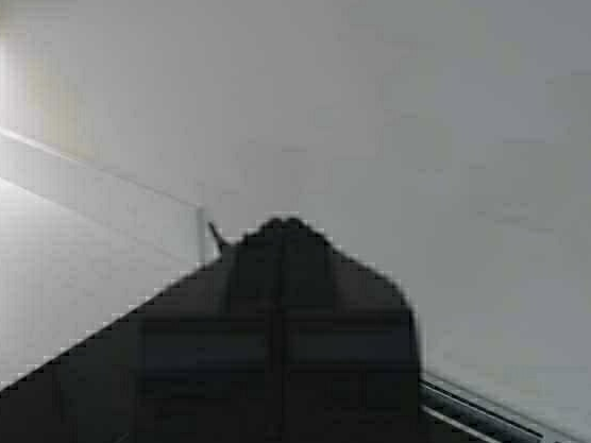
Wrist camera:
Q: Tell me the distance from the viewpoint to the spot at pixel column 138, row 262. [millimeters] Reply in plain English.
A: From where the picture was taken, the spot at pixel column 138, row 262 is about 1005 millimetres away.
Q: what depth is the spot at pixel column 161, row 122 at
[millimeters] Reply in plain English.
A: In this image, the depth of the spot at pixel column 161, row 122 is roughly 941 millimetres.
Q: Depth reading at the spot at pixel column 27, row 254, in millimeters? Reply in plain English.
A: The picture puts the spot at pixel column 27, row 254 at a depth of 1014 millimetres.
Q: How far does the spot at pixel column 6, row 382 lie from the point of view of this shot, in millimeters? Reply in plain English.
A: The depth of the spot at pixel column 6, row 382 is 758 millimetres.
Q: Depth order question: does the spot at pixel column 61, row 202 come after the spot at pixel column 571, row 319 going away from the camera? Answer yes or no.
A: Yes
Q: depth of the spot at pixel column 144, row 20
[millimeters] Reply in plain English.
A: Seen from the camera, the spot at pixel column 144, row 20 lies at a depth of 895 millimetres.
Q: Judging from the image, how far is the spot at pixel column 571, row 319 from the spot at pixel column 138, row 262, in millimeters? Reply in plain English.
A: Going straight from the spot at pixel column 571, row 319 to the spot at pixel column 138, row 262 covers 605 millimetres.
